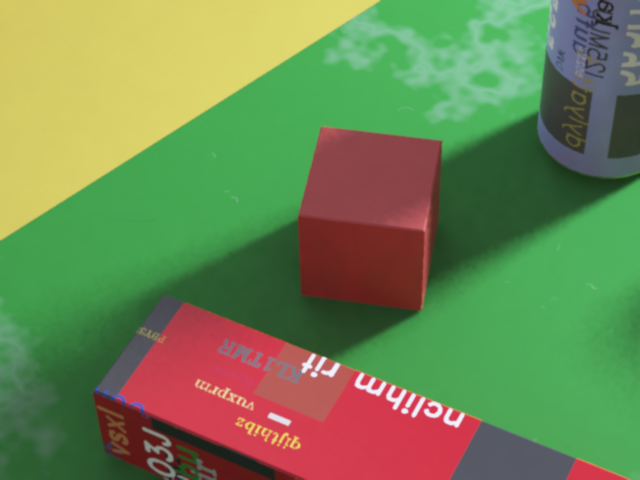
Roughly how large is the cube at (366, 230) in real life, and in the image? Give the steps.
True size ≈ 6.4 cm
Opposite edges: (357, 301), (379, 133)
Size in pixels = √((379 - 357)² + (301 - 133)²) = 169 px
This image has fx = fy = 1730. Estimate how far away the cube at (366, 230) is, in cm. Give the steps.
Depth = focal length · true size / size in pixels = 1730 · 6.4 / 169 = 65.5 cm
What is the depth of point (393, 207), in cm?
62.6
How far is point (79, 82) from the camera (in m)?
1.82
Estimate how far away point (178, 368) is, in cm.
59.1
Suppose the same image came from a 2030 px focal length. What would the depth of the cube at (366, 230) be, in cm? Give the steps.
Depth = focal length · true size / size in pixels = 2030 · 6.4 / 169 = 76.9 cm
